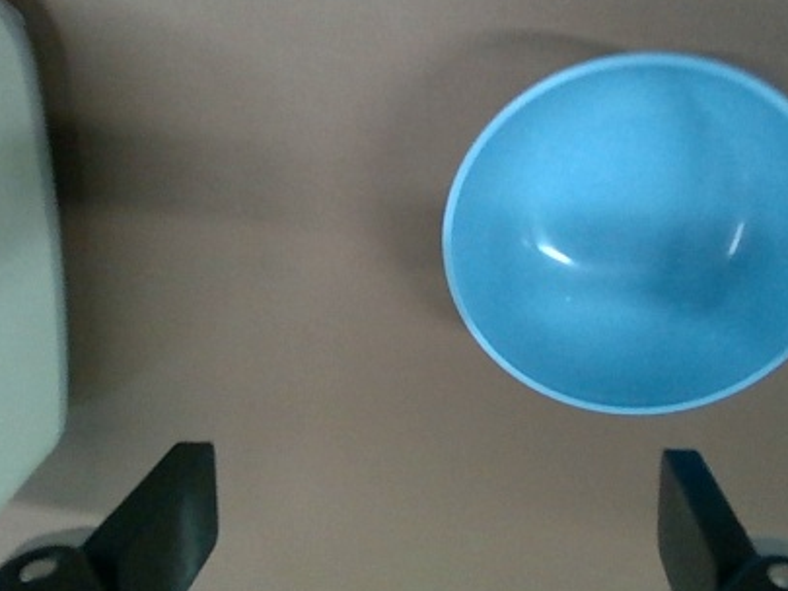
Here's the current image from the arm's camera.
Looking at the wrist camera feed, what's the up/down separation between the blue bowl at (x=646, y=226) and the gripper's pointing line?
I'd say 1.6 inches up.

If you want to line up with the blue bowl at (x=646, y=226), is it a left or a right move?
I'd say right.

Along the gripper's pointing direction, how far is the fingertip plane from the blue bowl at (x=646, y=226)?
5.8 inches.

